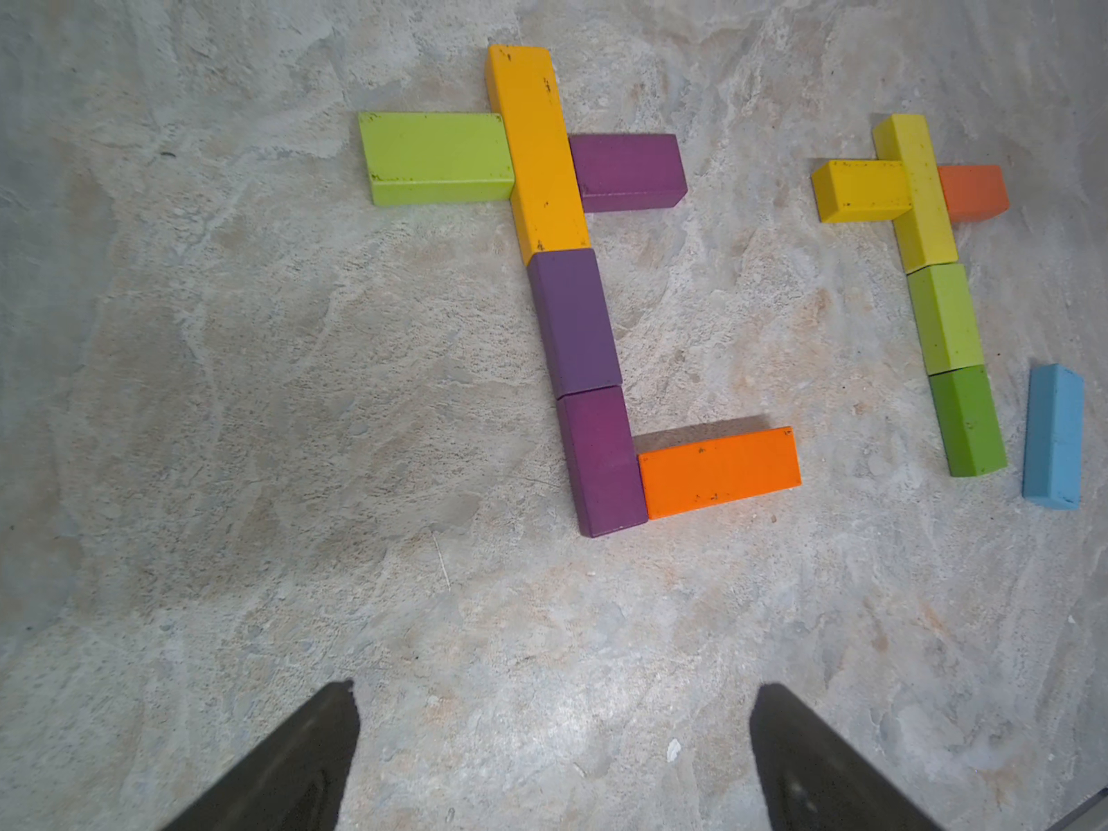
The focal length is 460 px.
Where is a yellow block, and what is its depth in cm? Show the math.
Pixel: (519, 70)
Edges: (513, 46), (556, 250)
Size in the image = √((556 - 513)² + (250 - 46)²) = 208 px
Real size ≈ 8.7 cm
Depth = focal length · real size / size in the image = 460 · 8.7 / 208 = 19.2 cm
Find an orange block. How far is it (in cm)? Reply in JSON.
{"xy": [731, 469], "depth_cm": 21.8}
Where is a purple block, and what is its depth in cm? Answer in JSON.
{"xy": [629, 165], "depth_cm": 21.8}
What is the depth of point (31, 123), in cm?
16.3
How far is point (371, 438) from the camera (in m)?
0.18
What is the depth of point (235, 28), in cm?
18.6
